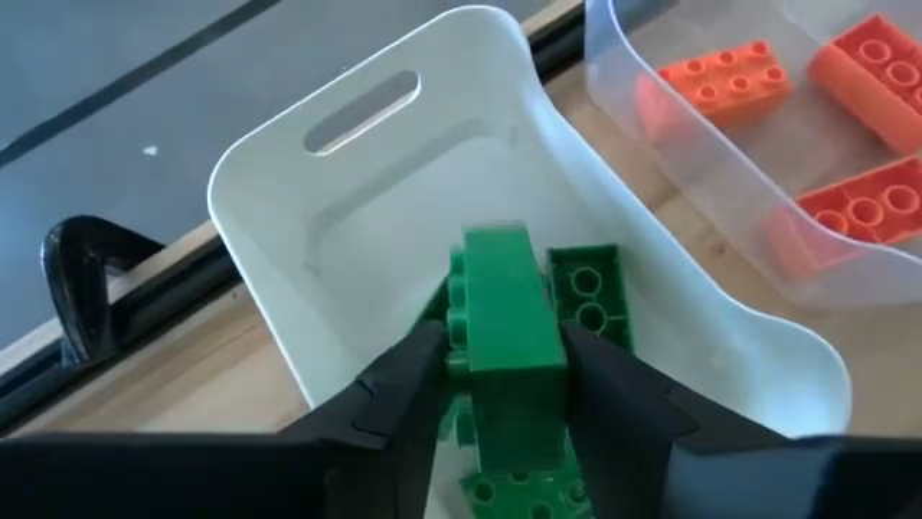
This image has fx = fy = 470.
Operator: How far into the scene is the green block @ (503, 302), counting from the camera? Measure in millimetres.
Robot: 99 mm.
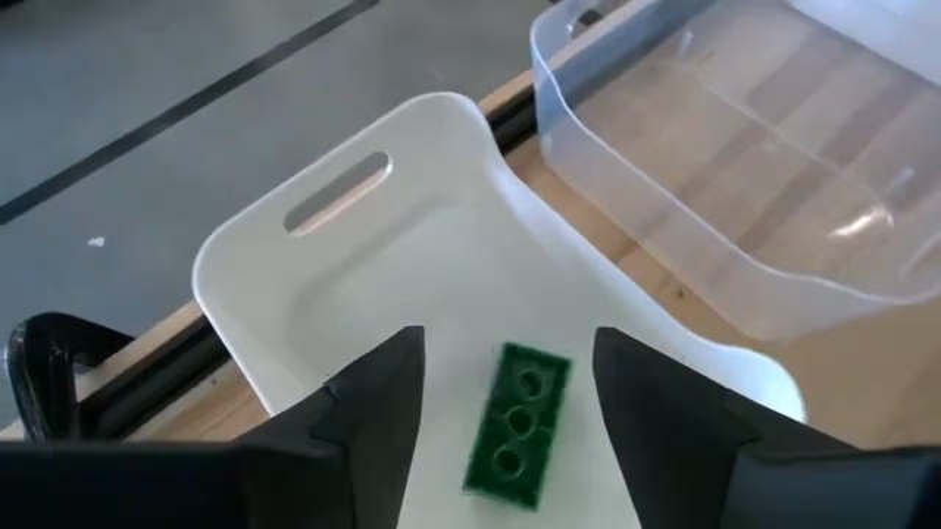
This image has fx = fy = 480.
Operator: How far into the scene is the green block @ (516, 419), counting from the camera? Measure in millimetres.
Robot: 209 mm.
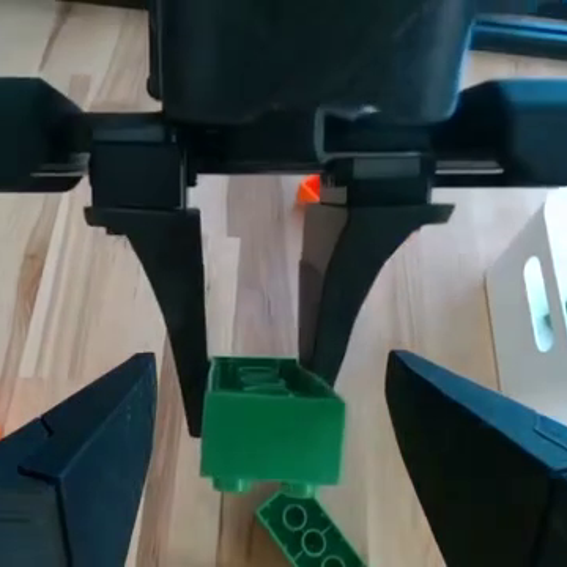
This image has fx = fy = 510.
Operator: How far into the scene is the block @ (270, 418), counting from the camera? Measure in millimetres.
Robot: 118 mm.
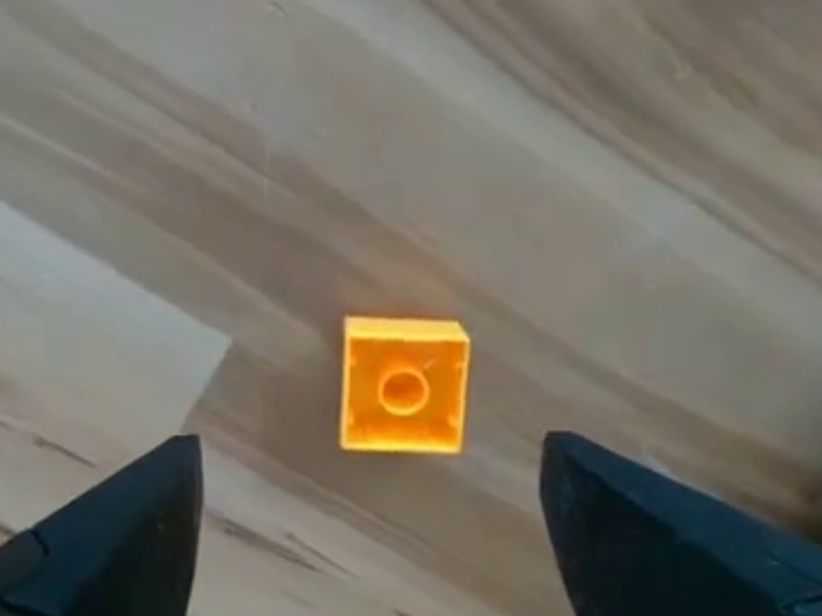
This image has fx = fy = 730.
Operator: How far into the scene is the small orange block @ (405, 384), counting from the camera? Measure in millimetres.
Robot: 193 mm.
